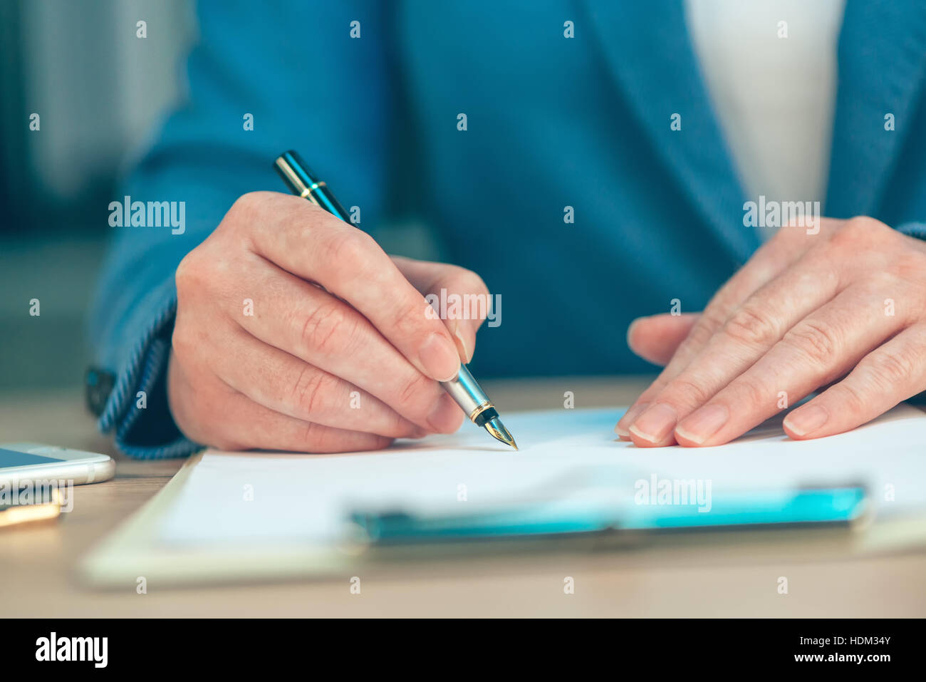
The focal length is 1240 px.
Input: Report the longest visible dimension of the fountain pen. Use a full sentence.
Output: End to end, the fountain pen spans about 5.0 inches.
